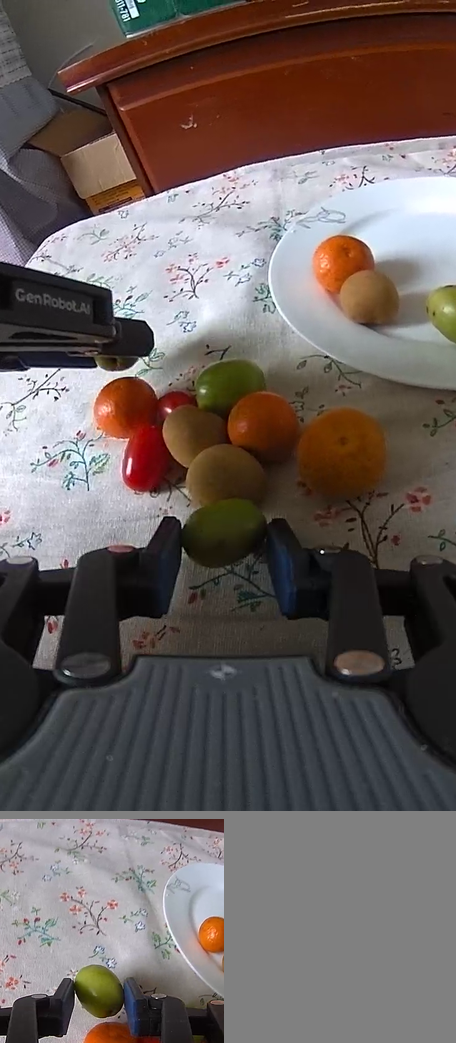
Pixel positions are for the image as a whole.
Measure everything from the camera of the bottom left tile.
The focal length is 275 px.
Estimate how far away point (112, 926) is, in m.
0.244
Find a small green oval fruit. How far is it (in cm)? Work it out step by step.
Pixel: (99, 990)
Edge pixels: (93, 965), (106, 1017)
Apparent size = √((106 − 93)² + (1017 − 965)²) = 54 px
Physical size ≈ 3.1 cm
Distance from the camera = focal length × physical size ÷ apparent size = 275 × 3.1 ÷ 54 = 15.8 cm
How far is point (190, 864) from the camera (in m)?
0.309
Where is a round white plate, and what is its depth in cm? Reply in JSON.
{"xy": [207, 893], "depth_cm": 29.6}
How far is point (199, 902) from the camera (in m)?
0.283
